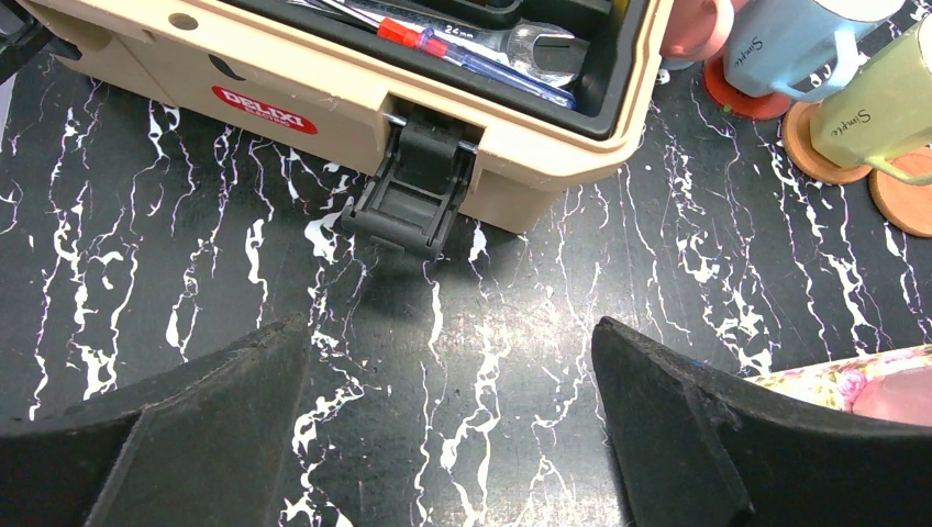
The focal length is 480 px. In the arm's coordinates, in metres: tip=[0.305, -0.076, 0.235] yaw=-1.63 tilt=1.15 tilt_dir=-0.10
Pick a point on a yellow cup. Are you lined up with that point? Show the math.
Yellow cup: at (872, 121)
Where the gripper would land if lowered vertically: (428, 370)
Gap right in the image ≈ 0.340 m
Gap up in the image ≈ 0.185 m
Image right, in the arm's axes = (cos(yaw), sin(yaw)) = (cos(-1.63), sin(-1.63)) = (-0.059, -0.998)
Image up, in the arm's axes = (-sin(yaw), cos(yaw)) = (0.998, -0.059)
Move = gap right × image right + gap up × image up = 0.340 × (-0.059, -0.998) + 0.185 × (0.998, -0.059) = (0.165, -0.350) m
Target = tip + move = (0.305, -0.076) + (0.165, -0.350) = (0.470, -0.426) m
Distance to move = √(0.165² + (-0.350)²) = 0.387 m
Lined up (within 0.02 m)? 0.387 ≥ 0.02, so no
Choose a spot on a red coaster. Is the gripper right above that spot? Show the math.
Red coaster: at (762, 109)
Where the gripper would land if lowered vertically: (428, 370)
Gap right in the image ≈ 0.306 m
Gap up in the image ≈ 0.238 m
Image right, in the arm's axes = (cos(yaw), sin(yaw)) = (cos(-1.63), sin(-1.63)) = (-0.059, -0.998)
Image up, in the arm's axes = (-sin(yaw), cos(yaw)) = (0.998, -0.059)
Move = gap right × image right + gap up × image up = 0.306 × (-0.059, -0.998) + 0.238 × (0.998, -0.059) = (0.219, -0.319) m
Target = tip + move = (0.305, -0.076) + (0.219, -0.319) = (0.524, -0.395) m
Distance to move = √(0.219² + (-0.319)²) = 0.387 m
Lined up (within 0.02 m)? 0.387 ≥ 0.02, so no
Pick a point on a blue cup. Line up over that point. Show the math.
Blue cup: at (790, 33)
Where the gripper would land if lowered vertically: (428, 370)
Gap right in the image ≈ 0.272 m
Gap up in the image ≈ 0.248 m
Image right, in the arm's axes = (cos(yaw), sin(yaw)) = (cos(-1.63), sin(-1.63)) = (-0.059, -0.998)
Image up, in the arm's axes = (-sin(yaw), cos(yaw)) = (0.998, -0.059)
Move = gap right × image right + gap up × image up = 0.272 × (-0.059, -0.998) + 0.248 × (0.998, -0.059) = (0.231, -0.286) m
Target = tip + move = (0.305, -0.076) + (0.231, -0.286) = (0.536, -0.362) m
Distance to move = √(0.231² + (-0.286)²) = 0.368 m
Already lined up (within 0.02 m)? 0.368 ≥ 0.02, so no
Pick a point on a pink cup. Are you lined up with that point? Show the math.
Pink cup: at (710, 24)
Where the gripper would land if lowered vertically: (428, 370)
Gap right in the image ≈ 0.208 m
Gap up in the image ≈ 0.251 m
Image right, in the arm's axes = (cos(yaw), sin(yaw)) = (cos(-1.63), sin(-1.63)) = (-0.059, -0.998)
Image up, in the arm's axes = (-sin(yaw), cos(yaw)) = (0.998, -0.059)
Move = gap right × image right + gap up × image up = 0.208 × (-0.059, -0.998) + 0.251 × (0.998, -0.059) = (0.238, -0.222) m
Target = tip + move = (0.305, -0.076) + (0.238, -0.222) = (0.543, -0.298) m
Distance to move = √(0.238² + (-0.222)²) = 0.325 m
Lined up (within 0.02 m)? 0.325 ≥ 0.02, so no
